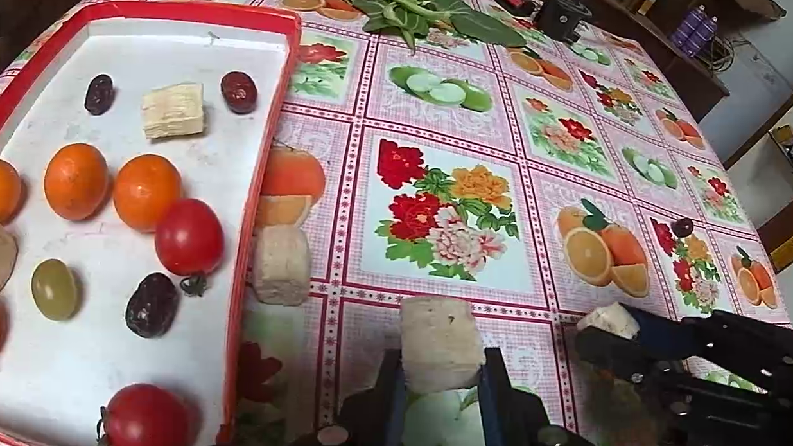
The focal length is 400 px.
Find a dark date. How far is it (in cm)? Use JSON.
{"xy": [151, 309], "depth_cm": 12.3}
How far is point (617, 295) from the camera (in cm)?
24.9
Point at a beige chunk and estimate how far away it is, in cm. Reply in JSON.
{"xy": [444, 353], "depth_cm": 10.9}
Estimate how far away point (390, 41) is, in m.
0.31
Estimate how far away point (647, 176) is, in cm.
36.1
